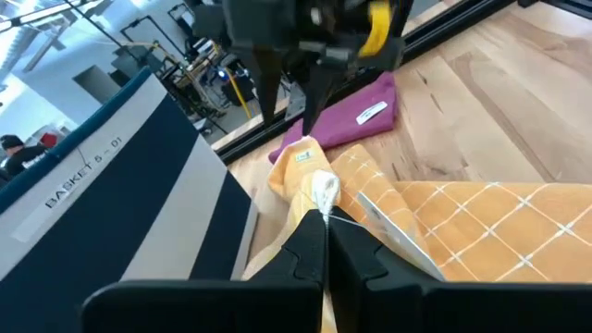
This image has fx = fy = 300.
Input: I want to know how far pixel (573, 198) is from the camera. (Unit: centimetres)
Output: 22.8 centimeters
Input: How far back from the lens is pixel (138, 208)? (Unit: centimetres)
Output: 26.9 centimeters
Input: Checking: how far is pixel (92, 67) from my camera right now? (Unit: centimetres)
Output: 398.1 centimeters
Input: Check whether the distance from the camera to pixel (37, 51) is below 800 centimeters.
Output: Yes
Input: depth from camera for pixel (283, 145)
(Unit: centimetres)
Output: 57.7 centimeters
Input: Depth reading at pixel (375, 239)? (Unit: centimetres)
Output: 7.7 centimeters
